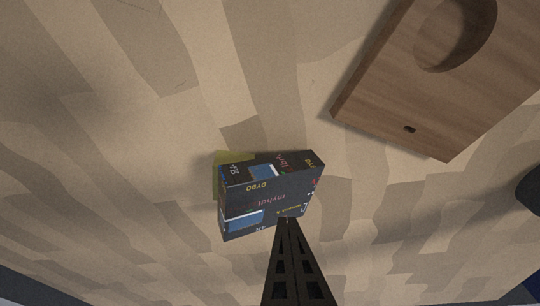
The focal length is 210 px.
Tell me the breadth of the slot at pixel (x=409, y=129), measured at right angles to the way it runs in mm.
4 mm
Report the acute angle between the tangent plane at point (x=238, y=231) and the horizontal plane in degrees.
25°
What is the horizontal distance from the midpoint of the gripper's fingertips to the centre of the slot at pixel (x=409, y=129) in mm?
95 mm
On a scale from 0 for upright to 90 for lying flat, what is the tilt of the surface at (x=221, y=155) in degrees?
0°
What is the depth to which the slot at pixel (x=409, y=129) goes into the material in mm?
6 mm
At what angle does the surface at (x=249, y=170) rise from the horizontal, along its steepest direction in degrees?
90°
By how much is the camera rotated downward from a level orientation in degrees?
51°
